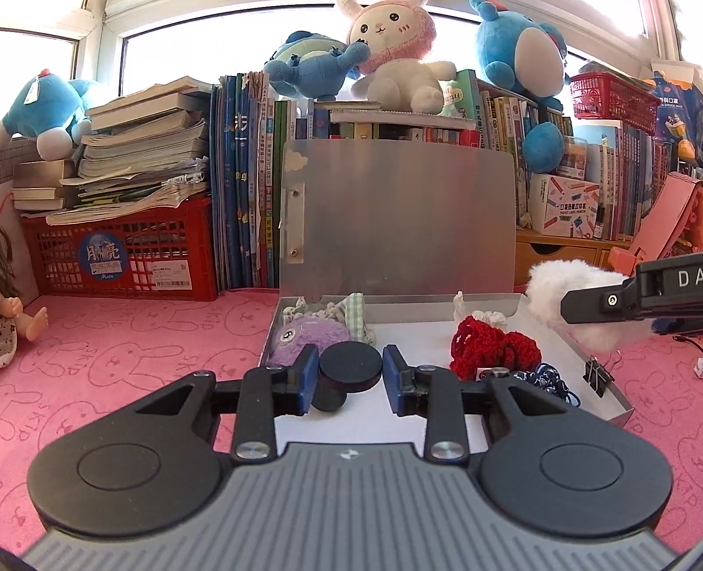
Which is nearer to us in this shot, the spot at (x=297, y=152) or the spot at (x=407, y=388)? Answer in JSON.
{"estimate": "spot at (x=407, y=388)"}
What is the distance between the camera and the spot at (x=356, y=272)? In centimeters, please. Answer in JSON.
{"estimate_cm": 41.6}
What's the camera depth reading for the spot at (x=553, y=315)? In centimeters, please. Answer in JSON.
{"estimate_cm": 16.6}
